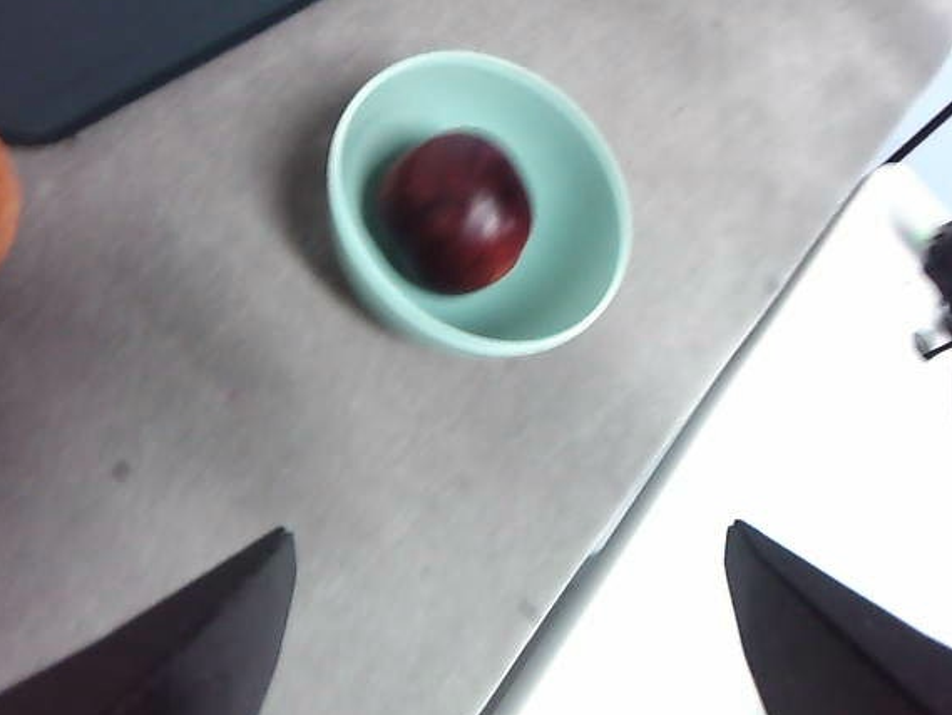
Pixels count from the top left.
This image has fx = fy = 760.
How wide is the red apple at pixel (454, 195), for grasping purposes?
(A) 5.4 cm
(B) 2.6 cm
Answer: A
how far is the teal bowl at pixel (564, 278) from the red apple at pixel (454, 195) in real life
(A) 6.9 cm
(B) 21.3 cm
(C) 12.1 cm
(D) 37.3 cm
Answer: A
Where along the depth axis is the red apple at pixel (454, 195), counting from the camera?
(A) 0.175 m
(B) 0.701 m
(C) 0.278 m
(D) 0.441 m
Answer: C
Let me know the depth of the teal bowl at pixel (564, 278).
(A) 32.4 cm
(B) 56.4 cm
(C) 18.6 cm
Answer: A
